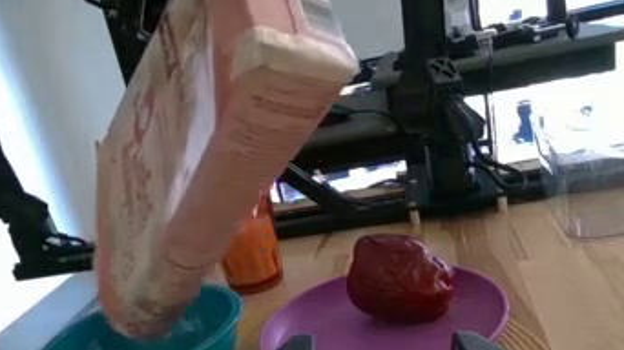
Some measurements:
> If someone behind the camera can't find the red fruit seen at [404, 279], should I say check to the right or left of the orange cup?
Right
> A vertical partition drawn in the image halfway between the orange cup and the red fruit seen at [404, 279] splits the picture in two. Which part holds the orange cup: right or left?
Left
